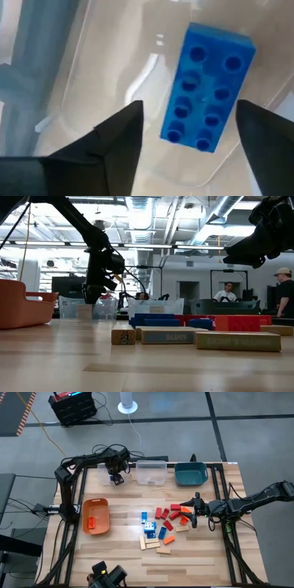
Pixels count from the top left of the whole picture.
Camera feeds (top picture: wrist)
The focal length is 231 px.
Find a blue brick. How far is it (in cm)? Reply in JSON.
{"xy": [207, 86], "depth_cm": 10.8}
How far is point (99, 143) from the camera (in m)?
0.066
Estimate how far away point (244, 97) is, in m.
0.136
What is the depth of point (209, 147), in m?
0.120
